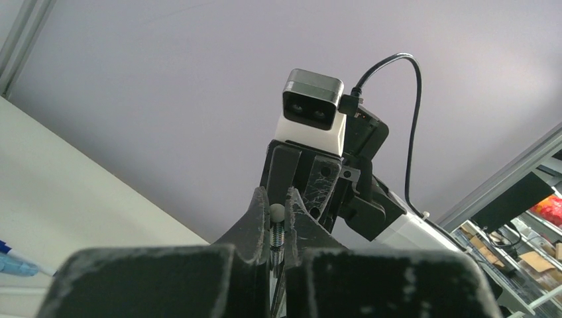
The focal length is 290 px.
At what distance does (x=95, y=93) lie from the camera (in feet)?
2.13

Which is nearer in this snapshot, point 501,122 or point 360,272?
point 360,272

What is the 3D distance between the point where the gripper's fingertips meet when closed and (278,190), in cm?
7.2

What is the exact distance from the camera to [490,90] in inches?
24.56

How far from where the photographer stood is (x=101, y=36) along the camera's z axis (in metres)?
0.61

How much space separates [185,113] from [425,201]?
0.63 meters

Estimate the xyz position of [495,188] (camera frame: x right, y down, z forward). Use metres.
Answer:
(0.521, 0.069, 0.690)

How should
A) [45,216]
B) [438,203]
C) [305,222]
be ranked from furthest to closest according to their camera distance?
[438,203] > [45,216] > [305,222]

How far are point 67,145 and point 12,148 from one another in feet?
0.33

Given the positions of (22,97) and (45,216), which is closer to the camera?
(45,216)

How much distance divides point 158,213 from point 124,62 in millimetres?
349

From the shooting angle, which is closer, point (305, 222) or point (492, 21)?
point (305, 222)

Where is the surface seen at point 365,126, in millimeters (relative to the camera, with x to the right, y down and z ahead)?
(85, -35, 291)

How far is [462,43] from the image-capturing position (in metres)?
0.59

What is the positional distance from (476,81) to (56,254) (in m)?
0.86

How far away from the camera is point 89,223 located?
1.719 ft

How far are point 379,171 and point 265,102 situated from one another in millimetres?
324

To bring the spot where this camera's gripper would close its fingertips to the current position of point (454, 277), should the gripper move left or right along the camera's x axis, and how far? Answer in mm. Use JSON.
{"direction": "right", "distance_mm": 21}

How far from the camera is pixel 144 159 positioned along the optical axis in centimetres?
70.4

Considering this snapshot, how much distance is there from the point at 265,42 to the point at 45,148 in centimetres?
50.7

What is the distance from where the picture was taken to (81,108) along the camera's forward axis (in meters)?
0.66

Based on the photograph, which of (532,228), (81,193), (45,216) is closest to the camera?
(45,216)

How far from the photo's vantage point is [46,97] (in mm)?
654

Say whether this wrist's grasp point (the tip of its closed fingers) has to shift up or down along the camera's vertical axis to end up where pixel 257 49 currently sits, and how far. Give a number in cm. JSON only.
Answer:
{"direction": "up", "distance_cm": 25.7}

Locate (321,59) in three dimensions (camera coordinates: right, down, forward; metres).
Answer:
(0.084, -0.219, 0.621)

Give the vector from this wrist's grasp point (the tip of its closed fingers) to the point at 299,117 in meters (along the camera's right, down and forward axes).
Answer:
(0.015, -0.051, 0.077)

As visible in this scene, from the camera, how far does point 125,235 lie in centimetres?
56.1
